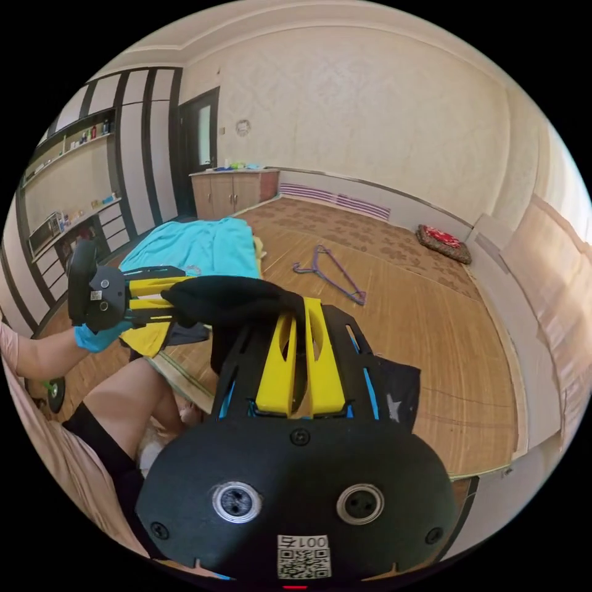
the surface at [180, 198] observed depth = 250cm
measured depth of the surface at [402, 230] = 164cm
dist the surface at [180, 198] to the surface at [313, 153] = 257cm
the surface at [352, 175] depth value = 162cm
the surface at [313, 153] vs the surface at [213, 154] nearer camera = the surface at [313, 153]
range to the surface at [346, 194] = 178cm
